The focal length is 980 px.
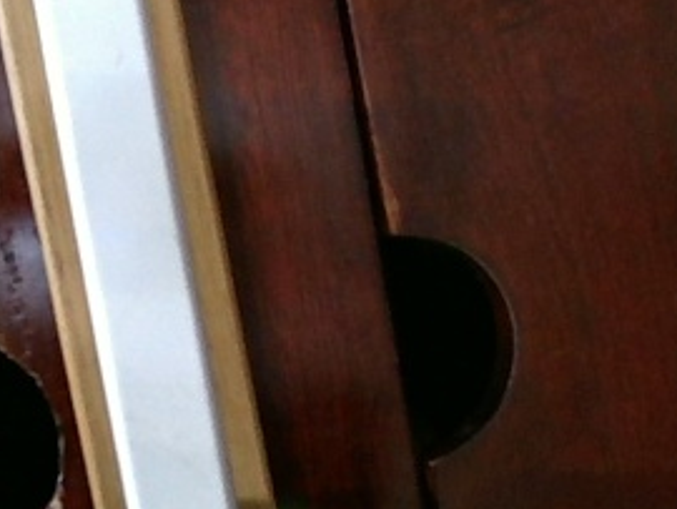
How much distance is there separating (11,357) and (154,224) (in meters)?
0.04

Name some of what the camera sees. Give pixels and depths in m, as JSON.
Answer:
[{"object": "white handle", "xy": [139, 317], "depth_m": 0.134}]

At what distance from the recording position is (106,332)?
134mm

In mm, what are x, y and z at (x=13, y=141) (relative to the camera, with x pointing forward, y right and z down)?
(155, -52, -18)

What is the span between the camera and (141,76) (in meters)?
0.13

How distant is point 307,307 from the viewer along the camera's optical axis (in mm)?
166

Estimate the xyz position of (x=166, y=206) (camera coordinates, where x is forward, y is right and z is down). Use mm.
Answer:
(134, -24, -7)

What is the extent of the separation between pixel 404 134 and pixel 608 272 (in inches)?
1.78

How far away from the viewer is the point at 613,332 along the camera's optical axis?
6.99 inches

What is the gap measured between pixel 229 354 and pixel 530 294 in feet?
0.19

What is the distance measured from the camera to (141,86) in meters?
0.13

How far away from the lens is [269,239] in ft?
0.54

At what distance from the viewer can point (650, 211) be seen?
176 mm

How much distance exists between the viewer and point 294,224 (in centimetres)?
16.4

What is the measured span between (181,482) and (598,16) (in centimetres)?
10.6

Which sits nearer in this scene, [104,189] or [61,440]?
[104,189]

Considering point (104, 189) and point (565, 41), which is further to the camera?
point (565, 41)

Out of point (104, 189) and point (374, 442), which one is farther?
point (374, 442)
